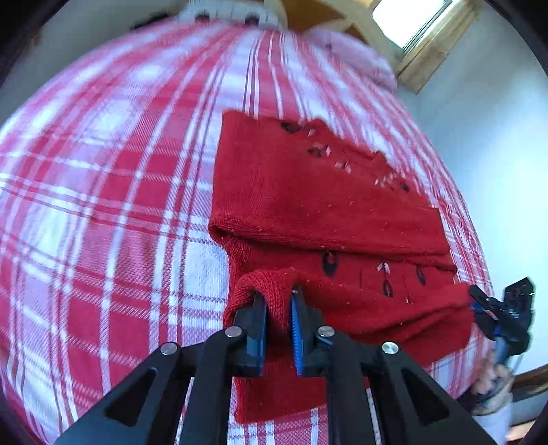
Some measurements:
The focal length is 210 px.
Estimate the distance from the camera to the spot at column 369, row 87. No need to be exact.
Roughly 73 cm from the viewpoint.
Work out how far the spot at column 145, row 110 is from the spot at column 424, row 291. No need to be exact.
roughly 45 cm
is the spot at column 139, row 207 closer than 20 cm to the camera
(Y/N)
Y
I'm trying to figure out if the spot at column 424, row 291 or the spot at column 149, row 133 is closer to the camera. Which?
The spot at column 149, row 133, it seems.
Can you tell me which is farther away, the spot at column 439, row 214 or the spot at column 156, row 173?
Farther: the spot at column 439, row 214
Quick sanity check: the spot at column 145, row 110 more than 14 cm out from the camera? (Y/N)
Y
